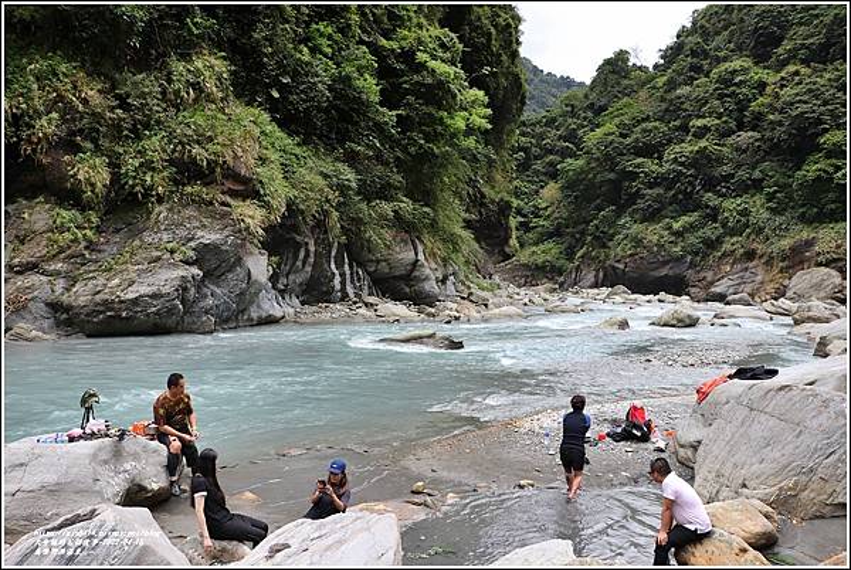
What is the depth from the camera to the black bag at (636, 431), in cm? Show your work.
Opposite edges: (622, 430), (650, 430)
True size parallel to the image plane ≈ 35.5 cm
Size in the image = 650 - 622 = 28 px
Focal length ≈ 590 px
Distance from the camera = focal length · true size / size in the image = 590 · 35.5 / 28 = 748.0 cm
